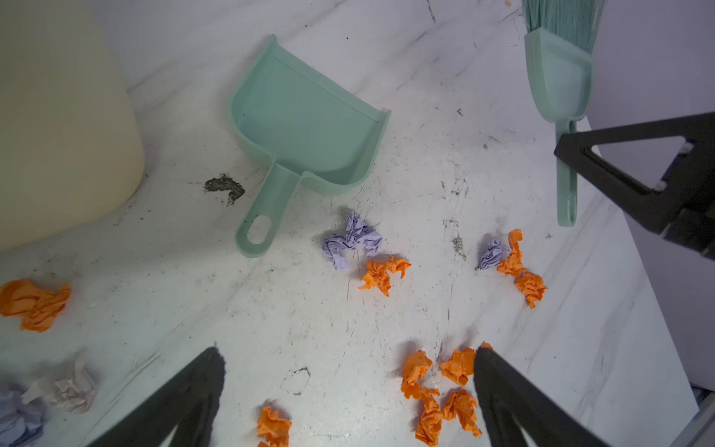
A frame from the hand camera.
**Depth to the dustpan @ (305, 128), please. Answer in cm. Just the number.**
26.3

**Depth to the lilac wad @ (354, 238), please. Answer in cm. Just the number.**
24.3

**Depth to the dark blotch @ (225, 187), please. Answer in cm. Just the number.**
22.7

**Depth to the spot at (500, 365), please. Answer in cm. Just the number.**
8.7

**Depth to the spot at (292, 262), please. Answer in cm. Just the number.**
23.2

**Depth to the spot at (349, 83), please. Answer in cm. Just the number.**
29.1

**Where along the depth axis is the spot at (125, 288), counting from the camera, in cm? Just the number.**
19.0

